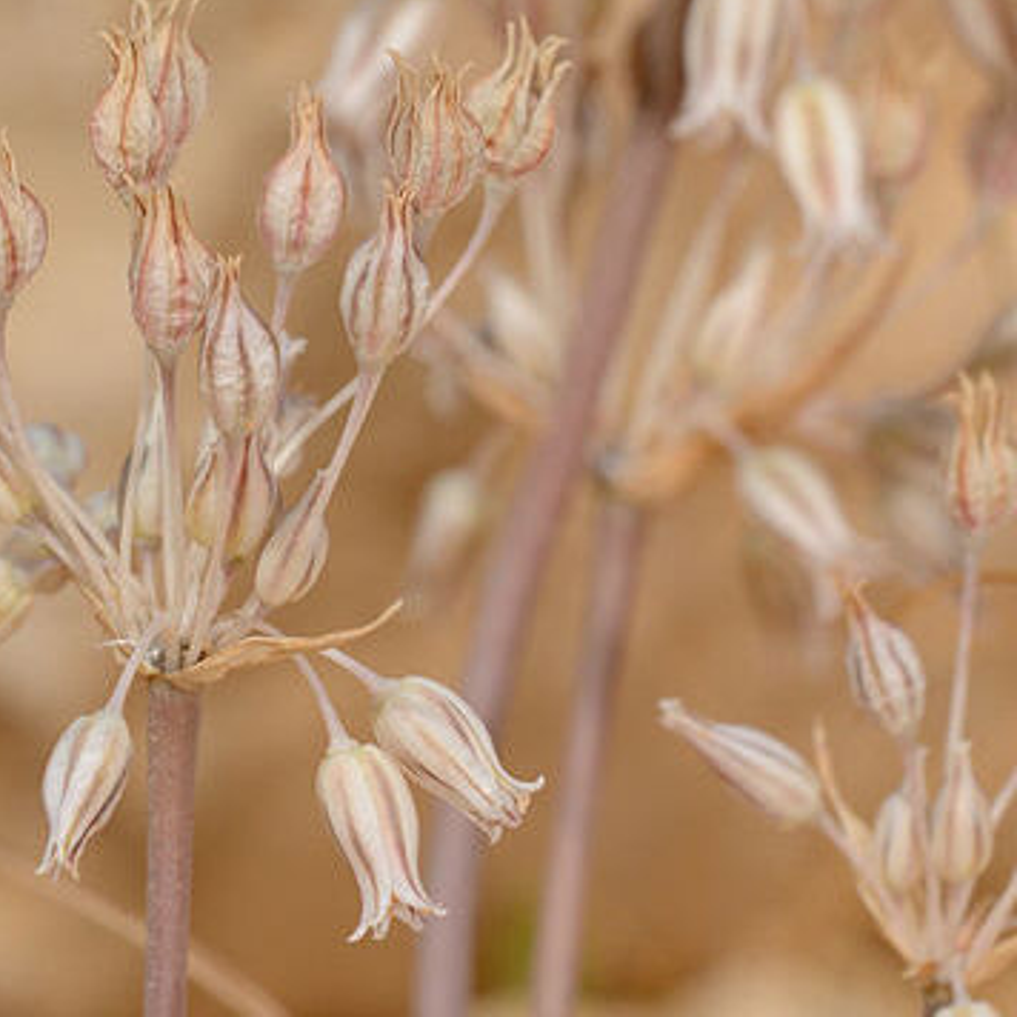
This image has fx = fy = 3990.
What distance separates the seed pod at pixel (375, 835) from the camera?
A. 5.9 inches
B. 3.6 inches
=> A
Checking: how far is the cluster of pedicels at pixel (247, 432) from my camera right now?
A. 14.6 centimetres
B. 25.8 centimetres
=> A
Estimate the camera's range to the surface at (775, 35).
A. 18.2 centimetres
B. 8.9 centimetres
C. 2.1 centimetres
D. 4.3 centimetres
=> A
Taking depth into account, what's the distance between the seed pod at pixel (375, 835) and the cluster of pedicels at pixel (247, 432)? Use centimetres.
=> 1.6 centimetres
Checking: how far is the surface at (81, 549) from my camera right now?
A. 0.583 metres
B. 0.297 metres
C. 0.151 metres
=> C
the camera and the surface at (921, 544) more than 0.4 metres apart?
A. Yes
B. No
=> B
